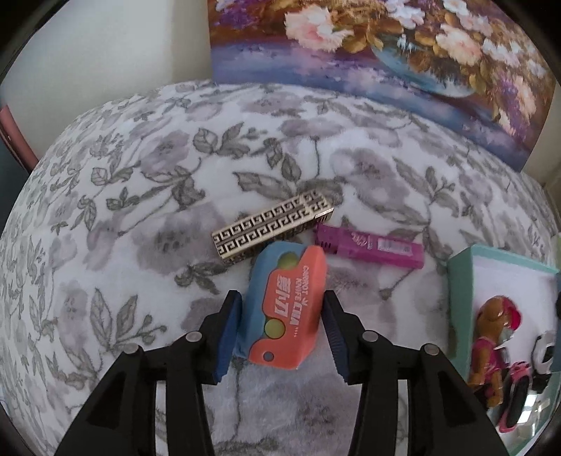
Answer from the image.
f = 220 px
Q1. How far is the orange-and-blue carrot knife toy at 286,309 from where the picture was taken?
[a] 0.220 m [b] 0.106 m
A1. [b]

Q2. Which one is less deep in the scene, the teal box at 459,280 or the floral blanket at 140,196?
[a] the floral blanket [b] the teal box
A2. [b]

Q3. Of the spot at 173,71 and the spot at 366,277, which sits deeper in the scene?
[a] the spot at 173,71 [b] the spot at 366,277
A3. [a]

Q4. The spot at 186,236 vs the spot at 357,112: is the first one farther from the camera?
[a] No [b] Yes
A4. [a]

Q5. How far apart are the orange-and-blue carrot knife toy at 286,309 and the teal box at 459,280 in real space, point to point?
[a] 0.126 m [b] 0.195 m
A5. [a]

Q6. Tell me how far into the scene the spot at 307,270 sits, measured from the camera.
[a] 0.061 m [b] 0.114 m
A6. [b]

